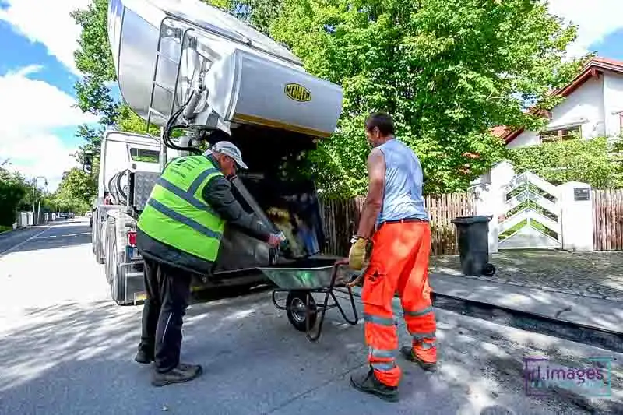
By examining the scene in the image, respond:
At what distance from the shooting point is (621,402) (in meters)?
2.46

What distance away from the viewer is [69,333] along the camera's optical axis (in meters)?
4.04

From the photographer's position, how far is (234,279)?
4.57 meters

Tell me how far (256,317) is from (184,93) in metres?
2.76

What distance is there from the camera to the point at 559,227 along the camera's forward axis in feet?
28.6

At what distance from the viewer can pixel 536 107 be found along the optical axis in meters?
11.3

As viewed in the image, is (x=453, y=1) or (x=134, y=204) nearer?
(x=134, y=204)

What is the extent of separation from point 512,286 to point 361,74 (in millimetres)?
4659

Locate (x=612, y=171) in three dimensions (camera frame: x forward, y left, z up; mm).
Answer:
(12211, -9558, 1138)

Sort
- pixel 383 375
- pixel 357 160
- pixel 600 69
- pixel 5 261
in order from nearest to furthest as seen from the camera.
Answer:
pixel 383 375
pixel 357 160
pixel 5 261
pixel 600 69

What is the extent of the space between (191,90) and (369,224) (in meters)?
2.86

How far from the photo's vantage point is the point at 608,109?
16.8 metres

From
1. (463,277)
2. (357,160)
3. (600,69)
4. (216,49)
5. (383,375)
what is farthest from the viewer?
(600,69)

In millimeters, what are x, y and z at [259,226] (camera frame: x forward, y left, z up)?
(3020, 407, -153)

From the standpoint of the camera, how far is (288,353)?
11.1 ft

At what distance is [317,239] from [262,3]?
14669 mm

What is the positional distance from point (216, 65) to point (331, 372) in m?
3.13

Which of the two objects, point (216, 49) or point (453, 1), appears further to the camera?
point (453, 1)

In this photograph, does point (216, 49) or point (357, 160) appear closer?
point (216, 49)

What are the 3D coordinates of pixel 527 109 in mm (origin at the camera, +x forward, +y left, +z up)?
(11344, -6375, 2895)

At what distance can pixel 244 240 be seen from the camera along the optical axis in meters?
4.41

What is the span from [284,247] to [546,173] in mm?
12883

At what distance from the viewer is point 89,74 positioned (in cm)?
2100
